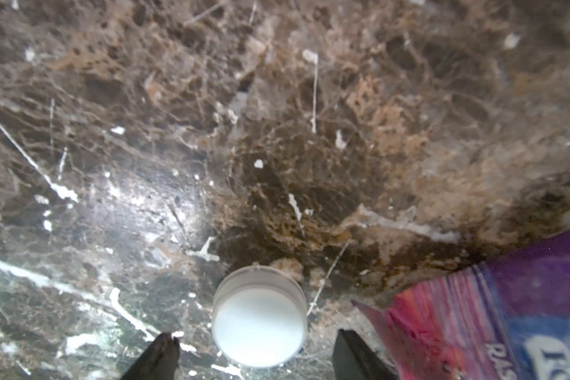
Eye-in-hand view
[request] How wide does the hand have to open to take the loose white cap at (x=258, y=320)?
A) 1.5 in B) 2.6 in
[reply] A) 1.5 in
